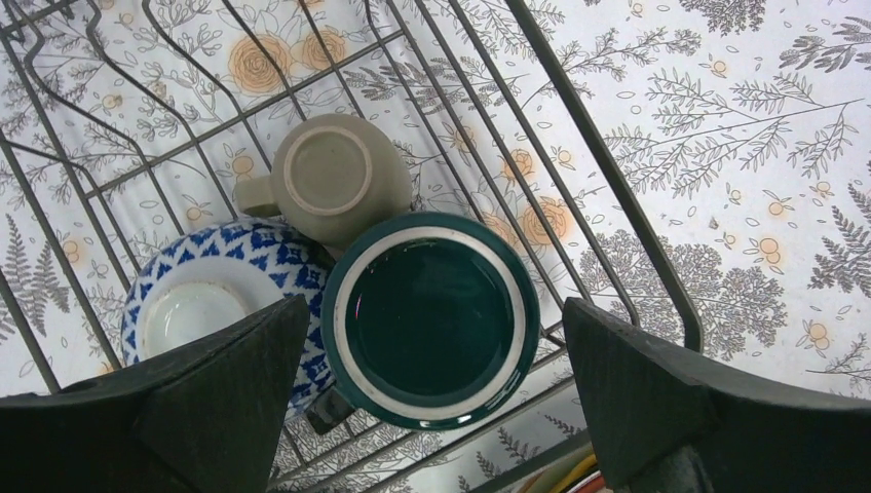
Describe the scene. A wire dish rack stands on a white surface with a floral and leaf pattern, holding a beige mug, a blue and white patterned piece and a dark green piece of crockery. Two dark gripper fingers reach in from the bottom of the view, on either side of the dark green piece. Some colourful curved edges show at the bottom.
width check, the dark teal glazed mug located at x=429, y=318 vs 20 cm: is it wider
(yes/no) No
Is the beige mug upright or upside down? Upside down
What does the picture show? Dark gripper fingers over upside-down crockery in a wire dish rack on a floral-patterned surface.
